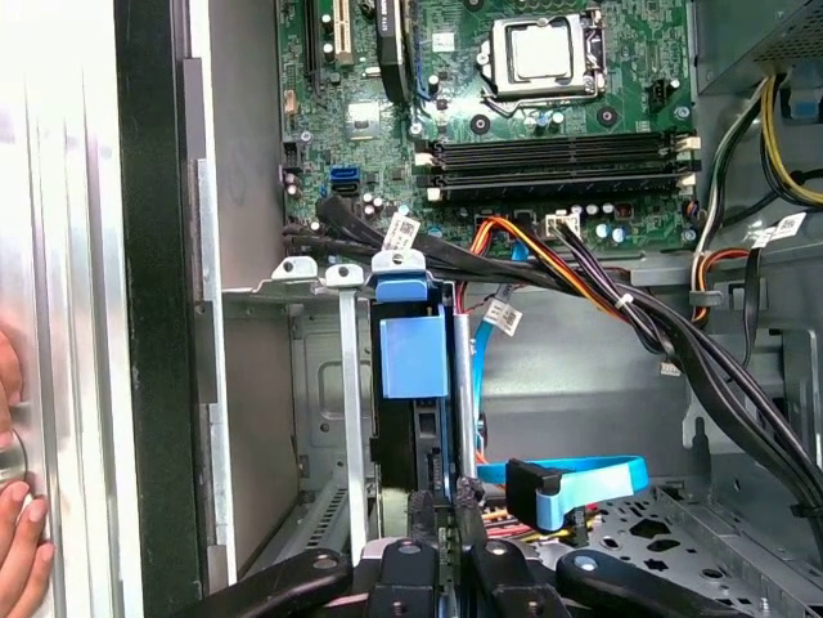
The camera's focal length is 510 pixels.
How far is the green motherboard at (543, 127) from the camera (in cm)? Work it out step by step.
Physical size: about 24.3 cm
Endpoints: (283, 127), (692, 127)
Size in pixels = 692 - 283 = 409 px
Distance from the camera = focal length * physical size / size in pixels = 510 * 24.3 / 409 = 30.3 cm
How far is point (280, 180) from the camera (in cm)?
29.7
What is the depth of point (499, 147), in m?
0.296
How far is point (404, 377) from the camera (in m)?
0.165
